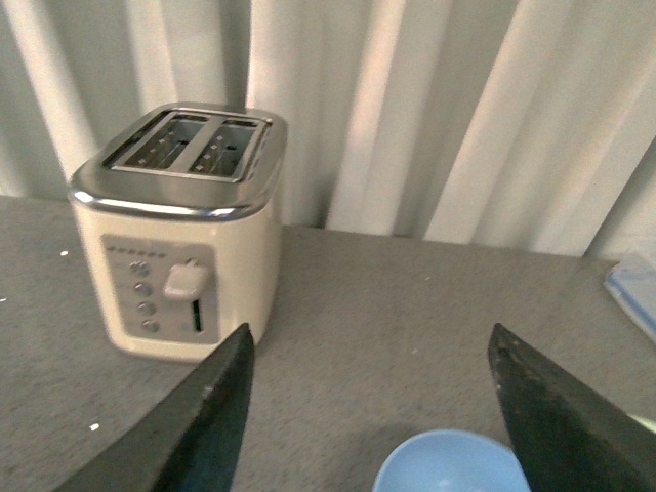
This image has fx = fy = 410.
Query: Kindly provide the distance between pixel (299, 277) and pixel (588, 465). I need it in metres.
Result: around 0.466 m
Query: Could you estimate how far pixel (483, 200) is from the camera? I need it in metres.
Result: around 0.588 m
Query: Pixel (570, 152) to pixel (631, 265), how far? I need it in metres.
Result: around 0.209 m
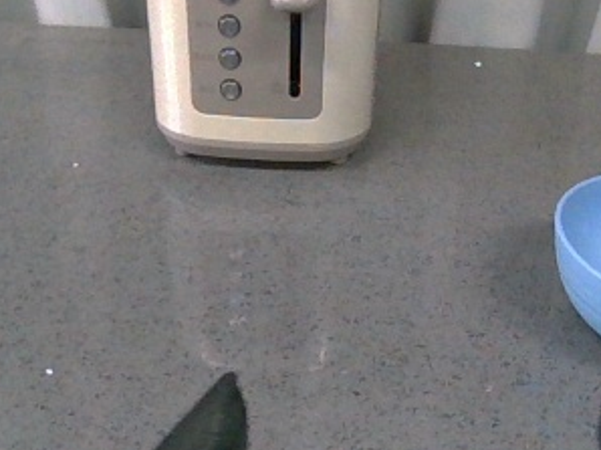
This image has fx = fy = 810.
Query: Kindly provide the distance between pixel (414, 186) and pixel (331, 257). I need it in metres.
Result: around 0.103 m
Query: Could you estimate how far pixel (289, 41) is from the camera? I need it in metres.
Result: around 0.492 m
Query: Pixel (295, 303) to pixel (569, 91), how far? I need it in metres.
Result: around 0.389 m
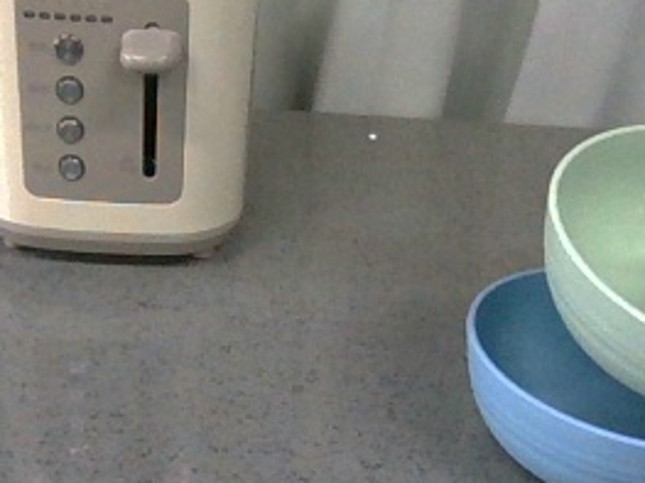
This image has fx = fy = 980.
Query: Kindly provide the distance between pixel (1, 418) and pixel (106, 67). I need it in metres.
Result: around 0.179 m
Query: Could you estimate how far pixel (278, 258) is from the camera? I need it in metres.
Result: around 0.572 m
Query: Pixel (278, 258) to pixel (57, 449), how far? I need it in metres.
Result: around 0.209 m
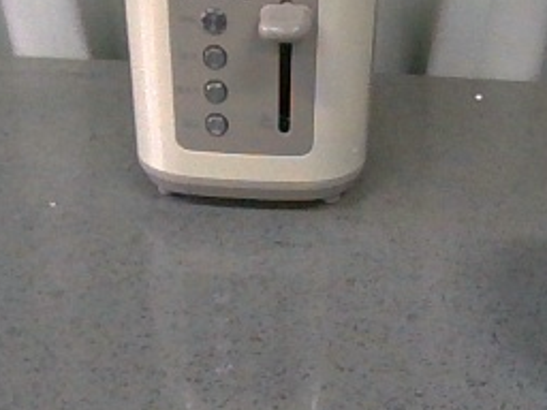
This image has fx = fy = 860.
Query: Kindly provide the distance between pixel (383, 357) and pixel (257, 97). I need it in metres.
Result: around 0.176 m
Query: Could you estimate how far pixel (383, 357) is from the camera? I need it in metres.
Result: around 0.419 m
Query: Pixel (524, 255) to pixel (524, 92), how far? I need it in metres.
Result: around 0.299 m
